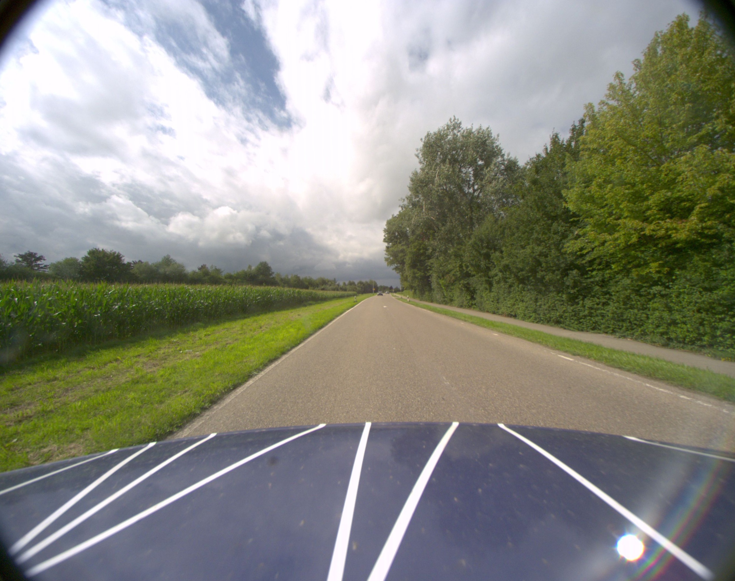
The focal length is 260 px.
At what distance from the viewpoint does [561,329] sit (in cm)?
1297

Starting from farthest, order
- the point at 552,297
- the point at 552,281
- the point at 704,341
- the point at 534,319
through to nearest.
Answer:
1. the point at 534,319
2. the point at 552,297
3. the point at 552,281
4. the point at 704,341

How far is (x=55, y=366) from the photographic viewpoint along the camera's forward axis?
20.8 feet

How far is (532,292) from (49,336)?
20.4 meters

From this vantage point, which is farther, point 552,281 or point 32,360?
point 552,281

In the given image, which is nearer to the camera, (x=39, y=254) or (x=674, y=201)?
(x=674, y=201)

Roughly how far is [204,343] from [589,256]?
15696 millimetres

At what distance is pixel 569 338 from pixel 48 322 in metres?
17.7

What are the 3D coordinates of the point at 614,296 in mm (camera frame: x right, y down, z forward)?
(10164, 121, 10670)

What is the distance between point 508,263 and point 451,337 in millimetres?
8528

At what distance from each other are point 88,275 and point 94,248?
614cm

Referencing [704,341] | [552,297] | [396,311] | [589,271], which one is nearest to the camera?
[704,341]

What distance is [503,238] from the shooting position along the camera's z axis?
2042 cm

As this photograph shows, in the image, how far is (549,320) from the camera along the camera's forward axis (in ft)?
45.9

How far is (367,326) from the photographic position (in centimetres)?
1156

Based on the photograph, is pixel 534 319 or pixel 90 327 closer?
pixel 90 327

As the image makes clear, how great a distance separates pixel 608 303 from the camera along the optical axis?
10.9m

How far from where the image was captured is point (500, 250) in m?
19.7

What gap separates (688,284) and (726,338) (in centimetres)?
168

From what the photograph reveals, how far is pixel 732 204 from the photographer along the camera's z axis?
22.4 ft

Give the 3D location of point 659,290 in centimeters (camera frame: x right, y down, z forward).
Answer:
(978, -9, 869)

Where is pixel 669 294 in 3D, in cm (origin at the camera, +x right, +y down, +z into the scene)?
(988, 3, 847)

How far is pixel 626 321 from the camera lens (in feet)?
33.0
